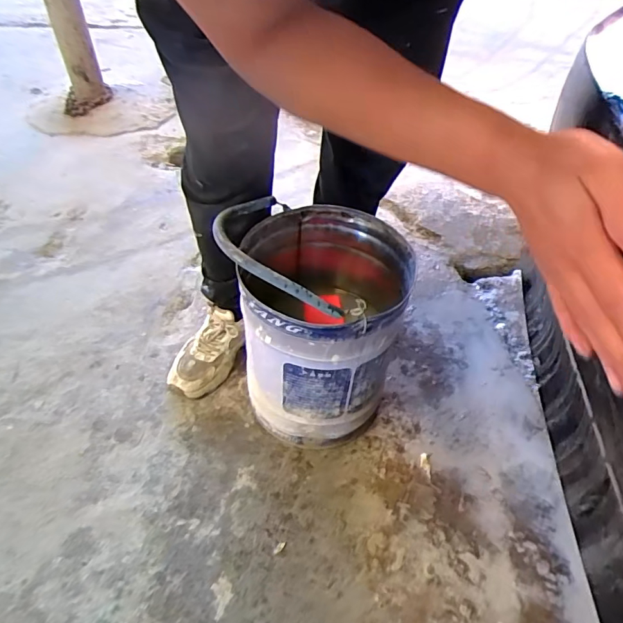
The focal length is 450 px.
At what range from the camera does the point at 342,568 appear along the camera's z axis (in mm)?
693

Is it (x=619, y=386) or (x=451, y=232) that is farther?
(x=451, y=232)

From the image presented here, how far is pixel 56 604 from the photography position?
62.6 centimetres

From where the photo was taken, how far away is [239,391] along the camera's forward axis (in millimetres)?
906

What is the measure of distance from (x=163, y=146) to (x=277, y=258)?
113.3 centimetres

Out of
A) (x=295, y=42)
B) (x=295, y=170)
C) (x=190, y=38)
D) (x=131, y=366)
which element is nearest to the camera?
(x=295, y=42)

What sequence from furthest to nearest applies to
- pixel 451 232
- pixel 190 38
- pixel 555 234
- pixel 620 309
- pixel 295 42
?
pixel 451 232, pixel 190 38, pixel 295 42, pixel 555 234, pixel 620 309

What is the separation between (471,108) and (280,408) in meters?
0.551

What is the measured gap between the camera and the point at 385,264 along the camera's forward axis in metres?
0.794

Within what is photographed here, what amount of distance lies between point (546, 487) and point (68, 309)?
99.0cm

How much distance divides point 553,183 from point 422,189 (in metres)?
1.198

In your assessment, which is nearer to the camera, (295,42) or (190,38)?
(295,42)

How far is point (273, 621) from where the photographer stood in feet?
2.096

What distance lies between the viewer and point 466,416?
89.4 centimetres

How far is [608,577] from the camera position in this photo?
324mm

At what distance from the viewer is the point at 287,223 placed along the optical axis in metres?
0.774

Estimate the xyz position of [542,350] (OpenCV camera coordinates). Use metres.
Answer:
(0.241, 0.040, 0.471)

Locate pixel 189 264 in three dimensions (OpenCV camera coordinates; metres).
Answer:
(-0.314, -0.120, 1.165)

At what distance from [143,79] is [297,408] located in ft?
6.418

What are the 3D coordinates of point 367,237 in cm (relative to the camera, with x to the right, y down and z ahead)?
(9.3, -12.2, 74.9)

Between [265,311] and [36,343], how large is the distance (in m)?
0.563

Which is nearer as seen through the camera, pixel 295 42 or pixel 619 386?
pixel 619 386

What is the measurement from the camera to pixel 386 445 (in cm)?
83.8
